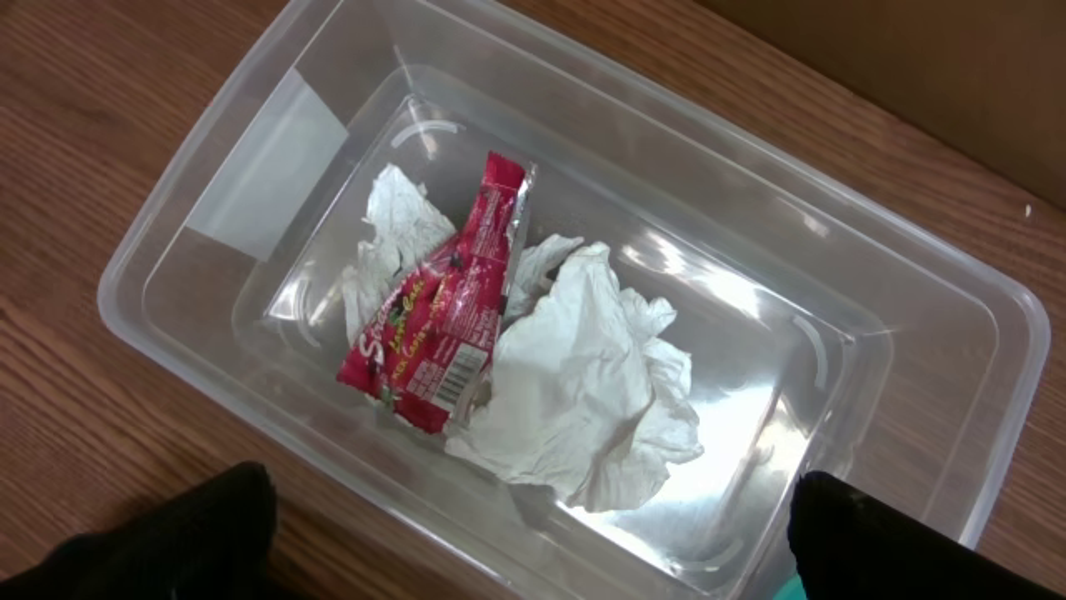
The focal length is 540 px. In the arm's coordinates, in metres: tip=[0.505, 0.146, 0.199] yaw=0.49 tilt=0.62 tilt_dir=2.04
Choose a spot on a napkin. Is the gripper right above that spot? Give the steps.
Napkin: at (582, 375)
Spot straight below the gripper: (527, 429)
Gap right in the picture ≈ 0.026 m
Gap up in the picture ≈ 0.026 m
Picture right, in the arm's axes = (cos(yaw), sin(yaw)) = (cos(0.49), sin(0.49)) = (0.882, 0.471)
Picture up, in the arm's axes = (-sin(yaw), cos(yaw)) = (-0.471, 0.882)
Move = gap right × picture right + gap up × picture up = 0.026 × (0.882, 0.471) + 0.026 × (-0.471, 0.882) = (0.011, 0.035) m
Goal = tip + move = (0.505, 0.146) + (0.011, 0.035) = (0.516, 0.181) m
Length of the move = √(0.011² + 0.035²) = 0.037 m
Lined up (within 0.02 m)? 0.037 ≥ 0.02, so no
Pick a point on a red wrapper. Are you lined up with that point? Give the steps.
Red wrapper: at (443, 300)
Spot straight below the gripper: (527, 429)
Gap right in the picture ≈ -0.042 m
Gap up in the picture ≈ 0.062 m
Picture right, in the arm's axes = (cos(yaw), sin(yaw)) = (cos(0.49), sin(0.49)) = (0.882, 0.471)
Picture up, in the arm's axes = (-sin(yaw), cos(yaw)) = (-0.471, 0.882)
Move = gap right × picture right + gap up × picture up = -0.042 × (0.882, 0.471) + 0.062 × (-0.471, 0.882) = (-0.066, 0.035) m
Goal = tip + move = (0.505, 0.146) + (-0.066, 0.035) = (0.439, 0.181) m
Length of the move = √((-0.066)² + 0.035²) = 0.075 m
Lined up (within 0.02 m)? 0.075 ≥ 0.02, so no
